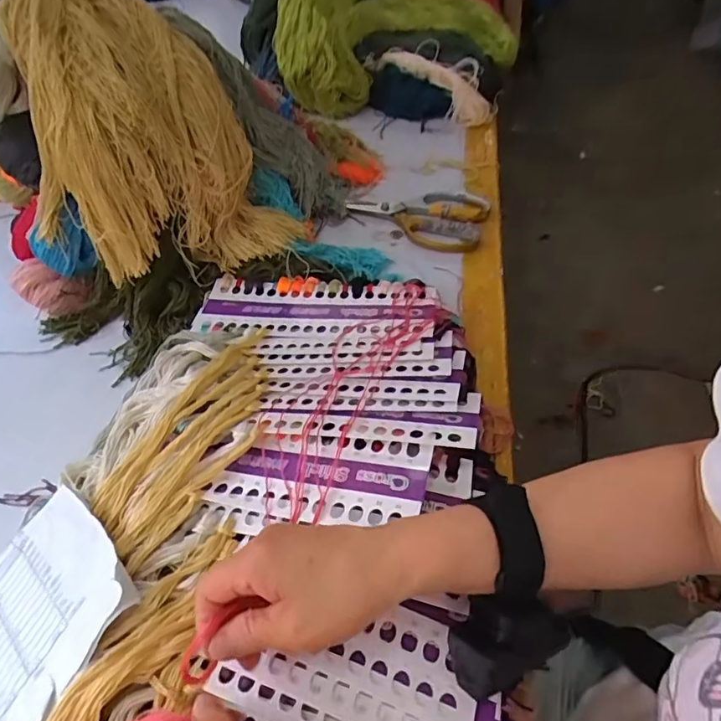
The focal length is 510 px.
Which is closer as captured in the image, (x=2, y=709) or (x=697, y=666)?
(x=697, y=666)

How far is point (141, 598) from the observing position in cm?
32.7

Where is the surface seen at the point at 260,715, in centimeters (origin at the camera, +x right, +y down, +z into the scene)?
(-5.7, 20.0, 29.4)

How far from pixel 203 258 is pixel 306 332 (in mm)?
163

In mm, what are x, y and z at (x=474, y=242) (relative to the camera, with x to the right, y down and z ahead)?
(139, -145, 629)

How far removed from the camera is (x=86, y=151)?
1.493ft

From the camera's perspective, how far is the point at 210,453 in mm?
408

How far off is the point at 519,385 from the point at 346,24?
878mm

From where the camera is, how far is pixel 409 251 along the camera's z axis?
0.632 m

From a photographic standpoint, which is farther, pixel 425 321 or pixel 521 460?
pixel 521 460

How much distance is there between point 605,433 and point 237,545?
46.05 inches

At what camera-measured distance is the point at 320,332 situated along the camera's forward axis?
1.654ft

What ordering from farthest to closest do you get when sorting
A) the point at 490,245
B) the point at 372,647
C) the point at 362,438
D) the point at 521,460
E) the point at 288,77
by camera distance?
the point at 521,460 > the point at 288,77 > the point at 490,245 > the point at 362,438 > the point at 372,647

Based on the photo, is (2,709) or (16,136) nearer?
(2,709)

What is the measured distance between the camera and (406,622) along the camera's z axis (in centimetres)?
31.8

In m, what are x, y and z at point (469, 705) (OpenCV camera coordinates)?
(0.060, 0.190, 0.292)

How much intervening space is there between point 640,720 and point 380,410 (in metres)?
0.260

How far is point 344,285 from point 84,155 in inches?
10.96

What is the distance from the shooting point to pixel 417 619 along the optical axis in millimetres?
319

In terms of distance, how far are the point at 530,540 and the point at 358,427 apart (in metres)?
0.144

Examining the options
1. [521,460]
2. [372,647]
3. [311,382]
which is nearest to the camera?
[372,647]

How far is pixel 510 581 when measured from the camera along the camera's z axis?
0.935 ft

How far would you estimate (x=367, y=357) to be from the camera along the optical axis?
0.460m
